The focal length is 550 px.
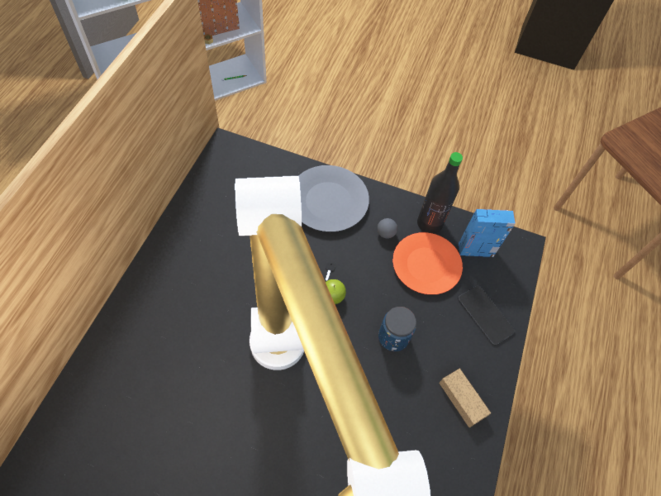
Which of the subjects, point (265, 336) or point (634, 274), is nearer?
point (265, 336)

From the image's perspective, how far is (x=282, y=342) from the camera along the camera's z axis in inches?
49.57

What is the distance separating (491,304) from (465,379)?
0.791 feet

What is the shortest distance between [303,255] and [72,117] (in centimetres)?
53.4

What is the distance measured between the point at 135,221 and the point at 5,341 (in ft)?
1.475

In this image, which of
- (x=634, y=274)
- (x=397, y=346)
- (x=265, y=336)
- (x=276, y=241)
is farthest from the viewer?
(x=634, y=274)

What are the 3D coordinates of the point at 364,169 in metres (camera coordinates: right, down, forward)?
(0.154, -0.352, 2.473)

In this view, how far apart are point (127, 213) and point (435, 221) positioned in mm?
815

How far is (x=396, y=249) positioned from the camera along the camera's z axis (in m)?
1.529

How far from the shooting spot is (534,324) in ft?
7.044

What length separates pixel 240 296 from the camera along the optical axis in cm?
145.1

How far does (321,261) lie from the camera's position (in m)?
1.516

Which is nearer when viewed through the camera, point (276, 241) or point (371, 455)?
point (371, 455)

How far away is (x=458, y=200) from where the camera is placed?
242.0cm

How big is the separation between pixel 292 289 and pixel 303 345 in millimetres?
98

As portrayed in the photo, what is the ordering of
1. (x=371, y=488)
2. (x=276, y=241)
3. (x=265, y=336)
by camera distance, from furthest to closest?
(x=265, y=336) > (x=276, y=241) > (x=371, y=488)

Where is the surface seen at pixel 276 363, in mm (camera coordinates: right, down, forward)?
(-131, 279, 1331)

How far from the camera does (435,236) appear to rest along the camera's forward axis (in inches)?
61.36

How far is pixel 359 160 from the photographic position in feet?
8.193

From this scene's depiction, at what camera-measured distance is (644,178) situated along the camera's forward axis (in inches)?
76.73

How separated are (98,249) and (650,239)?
2.215 metres

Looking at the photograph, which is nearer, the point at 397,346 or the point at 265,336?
the point at 265,336

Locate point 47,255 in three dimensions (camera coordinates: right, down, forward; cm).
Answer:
(-57.7, 1.4, 112.0)
